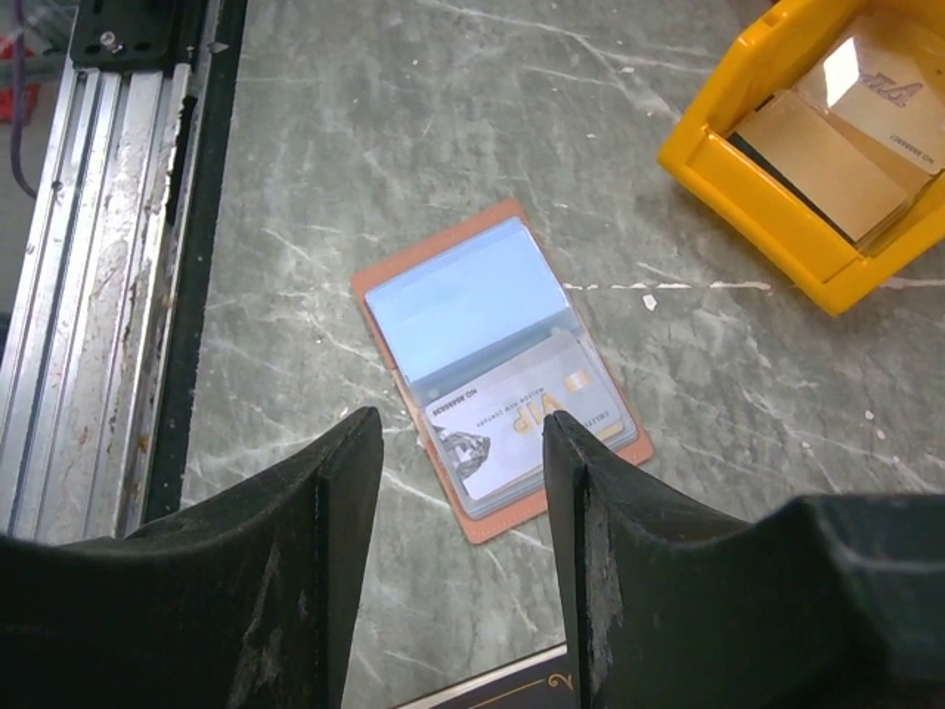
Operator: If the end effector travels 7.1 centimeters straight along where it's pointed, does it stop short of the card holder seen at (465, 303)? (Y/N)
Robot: Y.
